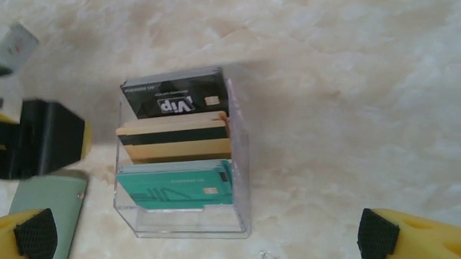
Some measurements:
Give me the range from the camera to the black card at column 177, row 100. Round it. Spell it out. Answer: twenty-seven centimetres
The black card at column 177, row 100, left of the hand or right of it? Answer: left
